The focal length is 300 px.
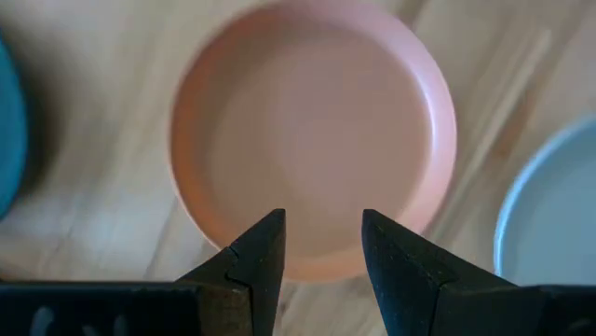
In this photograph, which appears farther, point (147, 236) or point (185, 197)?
point (147, 236)

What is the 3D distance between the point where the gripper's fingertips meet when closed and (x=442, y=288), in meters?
0.054

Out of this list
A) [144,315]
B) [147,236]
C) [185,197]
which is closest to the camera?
[144,315]

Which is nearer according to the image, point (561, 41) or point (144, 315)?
point (144, 315)

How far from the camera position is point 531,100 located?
0.212 m

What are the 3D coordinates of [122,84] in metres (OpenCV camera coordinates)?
(-0.124, -0.060, 0.209)

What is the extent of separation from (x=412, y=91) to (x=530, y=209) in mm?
124

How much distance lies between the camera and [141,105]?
0.211m

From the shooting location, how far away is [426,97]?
0.210 meters

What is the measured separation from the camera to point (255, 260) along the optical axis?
0.068m

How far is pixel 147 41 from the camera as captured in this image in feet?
0.670

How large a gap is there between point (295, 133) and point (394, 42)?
0.091 meters

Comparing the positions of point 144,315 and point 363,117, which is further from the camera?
point 363,117

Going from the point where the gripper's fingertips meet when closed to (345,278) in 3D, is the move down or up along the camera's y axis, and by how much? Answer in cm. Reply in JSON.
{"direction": "down", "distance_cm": 6.4}

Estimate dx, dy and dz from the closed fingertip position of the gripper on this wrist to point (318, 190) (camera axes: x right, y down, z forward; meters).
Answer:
(0.003, -0.004, 0.112)

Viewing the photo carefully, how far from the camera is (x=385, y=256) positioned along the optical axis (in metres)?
0.084

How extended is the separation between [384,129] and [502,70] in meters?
0.091

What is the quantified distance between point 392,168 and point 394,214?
35 millimetres

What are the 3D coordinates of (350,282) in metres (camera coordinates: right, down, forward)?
(0.039, 0.087, 0.234)

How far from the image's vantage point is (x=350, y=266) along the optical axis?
0.231 m

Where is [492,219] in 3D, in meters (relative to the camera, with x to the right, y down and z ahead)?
(0.145, 0.037, 0.226)

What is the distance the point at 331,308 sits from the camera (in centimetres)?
23.7

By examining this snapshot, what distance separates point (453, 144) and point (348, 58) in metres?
0.094

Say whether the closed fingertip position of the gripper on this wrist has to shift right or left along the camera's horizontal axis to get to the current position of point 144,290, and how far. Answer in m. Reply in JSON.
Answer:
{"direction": "left", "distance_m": 0.028}

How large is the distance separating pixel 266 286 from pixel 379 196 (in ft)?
0.538

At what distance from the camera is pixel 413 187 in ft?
0.727

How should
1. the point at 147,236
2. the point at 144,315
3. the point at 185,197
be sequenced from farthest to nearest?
the point at 147,236, the point at 185,197, the point at 144,315
